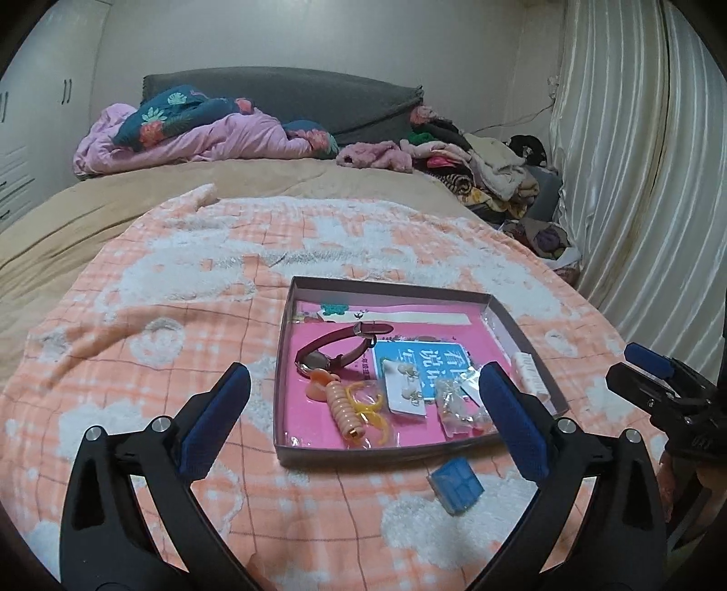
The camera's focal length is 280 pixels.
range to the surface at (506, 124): 186 centimetres
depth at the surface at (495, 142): 171 centimetres
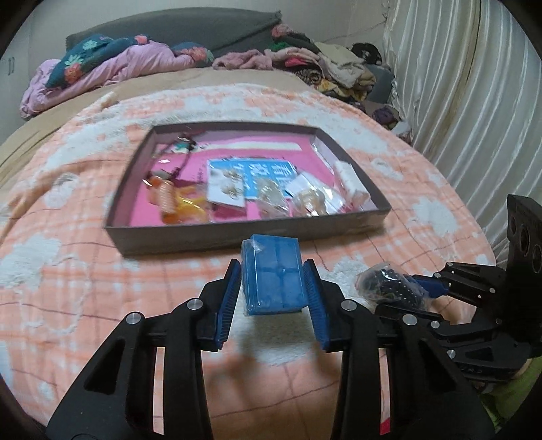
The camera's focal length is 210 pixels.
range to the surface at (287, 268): 11 centimetres
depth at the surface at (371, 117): 131 centimetres
